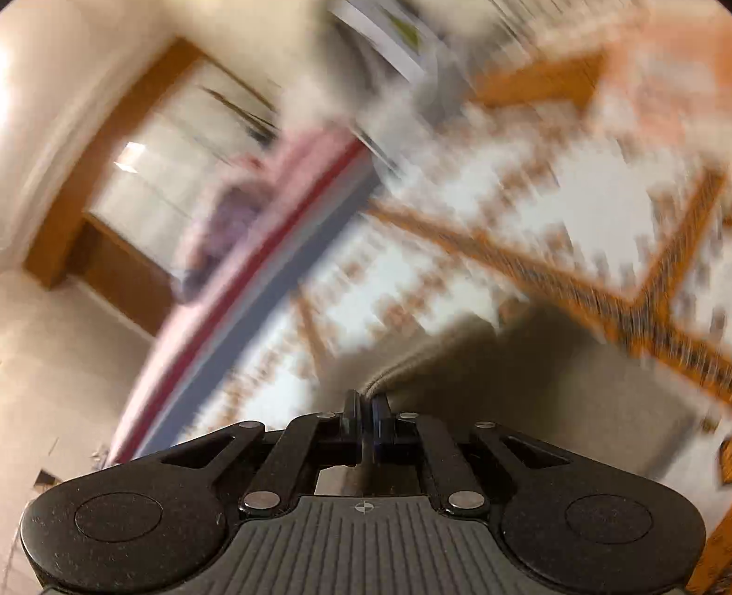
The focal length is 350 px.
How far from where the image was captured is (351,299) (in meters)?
0.471

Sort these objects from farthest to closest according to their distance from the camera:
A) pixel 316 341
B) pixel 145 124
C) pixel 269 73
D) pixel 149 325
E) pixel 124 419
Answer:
pixel 149 325, pixel 145 124, pixel 269 73, pixel 124 419, pixel 316 341

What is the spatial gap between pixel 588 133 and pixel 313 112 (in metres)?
1.303

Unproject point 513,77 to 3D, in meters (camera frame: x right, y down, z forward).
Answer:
(0.235, -0.356, 0.441)

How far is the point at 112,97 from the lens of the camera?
265.3 centimetres

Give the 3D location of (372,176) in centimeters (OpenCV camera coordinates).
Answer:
(2.3, -41.1, 113.2)

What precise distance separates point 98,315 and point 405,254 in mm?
4662

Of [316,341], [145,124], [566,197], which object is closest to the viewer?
[566,197]

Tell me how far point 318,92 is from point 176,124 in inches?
113.79

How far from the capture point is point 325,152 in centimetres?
121.9

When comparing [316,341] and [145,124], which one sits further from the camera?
[145,124]

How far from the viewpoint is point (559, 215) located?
273 millimetres

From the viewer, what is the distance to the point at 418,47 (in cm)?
86.0

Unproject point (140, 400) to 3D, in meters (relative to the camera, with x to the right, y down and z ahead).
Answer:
(-1.052, 0.467, 1.328)

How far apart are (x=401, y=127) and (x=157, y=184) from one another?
359.1cm

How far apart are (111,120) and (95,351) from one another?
2634 mm

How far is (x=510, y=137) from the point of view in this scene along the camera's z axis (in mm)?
429

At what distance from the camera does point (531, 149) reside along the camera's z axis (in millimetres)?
370

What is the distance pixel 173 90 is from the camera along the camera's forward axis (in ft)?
9.502

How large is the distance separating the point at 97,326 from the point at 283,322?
4.197m

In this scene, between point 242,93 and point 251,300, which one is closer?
point 251,300

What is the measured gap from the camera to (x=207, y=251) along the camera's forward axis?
4.161 ft

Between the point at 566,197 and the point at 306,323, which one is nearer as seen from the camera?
the point at 566,197
